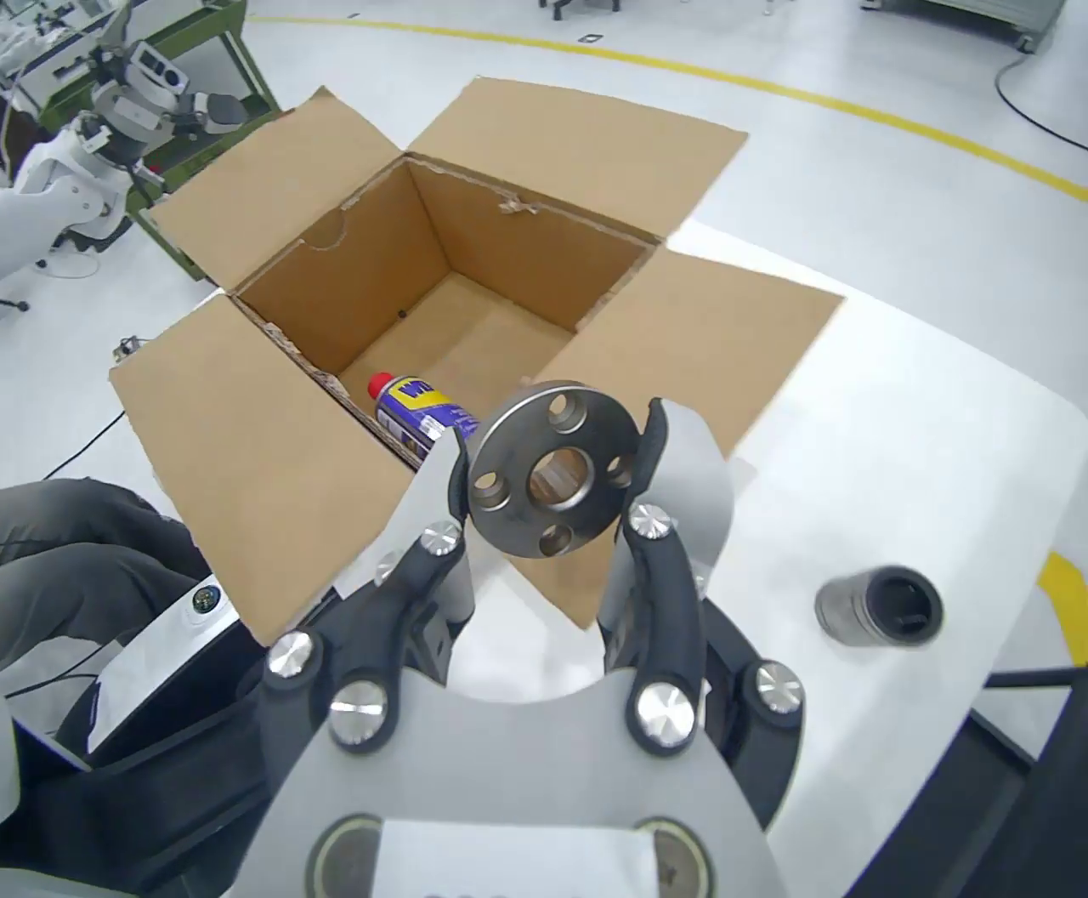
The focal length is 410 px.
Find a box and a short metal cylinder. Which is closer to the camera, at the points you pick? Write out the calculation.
Box: pixel (485, 260), depth ≈ 46.6 cm
Short metal cylinder: pixel (881, 606), depth ≈ 24.6 cm
Depths: 24.6 < 46.6
Closer: short metal cylinder
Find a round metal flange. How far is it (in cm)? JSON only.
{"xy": [561, 487], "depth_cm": 12.7}
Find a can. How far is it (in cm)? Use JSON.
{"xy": [410, 406], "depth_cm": 37.7}
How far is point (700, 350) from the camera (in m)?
0.23
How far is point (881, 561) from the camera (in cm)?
31.1
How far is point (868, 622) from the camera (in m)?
0.24
